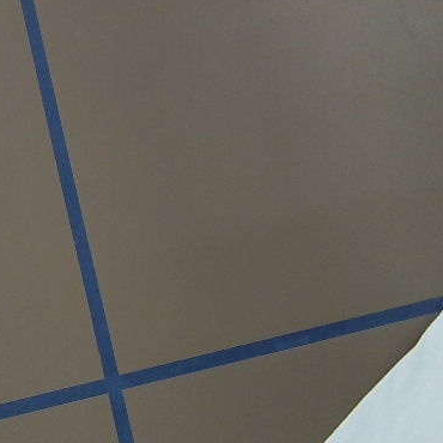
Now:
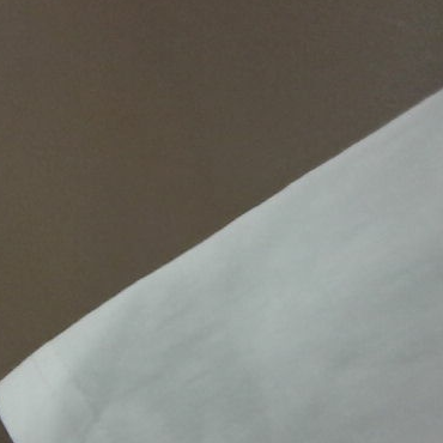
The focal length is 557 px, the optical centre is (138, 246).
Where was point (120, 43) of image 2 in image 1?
[225, 416]
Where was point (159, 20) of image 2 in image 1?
[239, 400]
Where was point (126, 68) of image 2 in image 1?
[231, 427]
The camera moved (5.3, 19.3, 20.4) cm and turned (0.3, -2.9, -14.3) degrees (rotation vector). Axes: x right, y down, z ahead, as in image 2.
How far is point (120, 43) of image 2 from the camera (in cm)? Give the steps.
Match in image 1: (225, 416)
Lens distortion: small
Without the rotation = (225, 416) rotated by (-0.3, 2.9, 14.3) degrees = (208, 440)
Disparity in y = 440 − 43 = 397 px
Pixels from centre = 440 − 246 = 194 px
Depth = (focal length × move down − pixels from centre × move ahead) / disparity = (557 × 19.3 − 194 × 20.4) / 397 = (10750.1 − 3957.6) / 397 = 6792.5 / 397 = 17.1 cm
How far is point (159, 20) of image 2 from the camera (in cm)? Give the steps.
Match in image 1: (239, 400)
Lens distortion: small
Without the rotation = (239, 400) rotated by (-0.3, 2.9, 14.3) degrees = (226, 428)
Disparity in y = 428 − 20 = 408 px
Pixels from centre = 428 − 246 = 182 px
Depth = (focal length × move down − pixels from centre × move ahead) / disparity = (557 × 19.3 − 182 × 20.4) / 408 = (10750.1 − 3712.8) / 408 = 7037.3 / 408 = 17.2 cm
